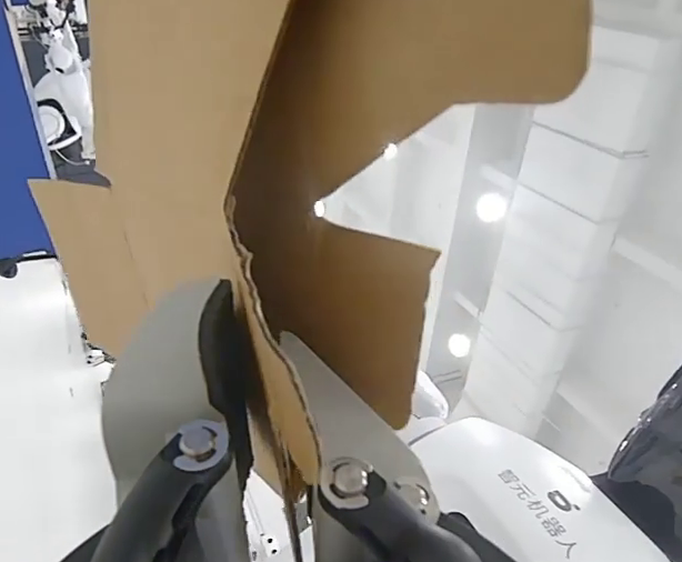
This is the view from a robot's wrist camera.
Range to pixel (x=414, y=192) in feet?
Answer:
22 feet.
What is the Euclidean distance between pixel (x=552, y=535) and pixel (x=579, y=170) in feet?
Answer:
18 feet.
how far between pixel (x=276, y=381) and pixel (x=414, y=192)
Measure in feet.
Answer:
22 feet.
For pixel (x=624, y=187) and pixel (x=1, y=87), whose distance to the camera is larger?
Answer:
Pixel (x=624, y=187).
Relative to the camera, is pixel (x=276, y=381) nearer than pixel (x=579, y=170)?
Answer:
Yes.
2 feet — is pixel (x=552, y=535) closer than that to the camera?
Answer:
Yes.
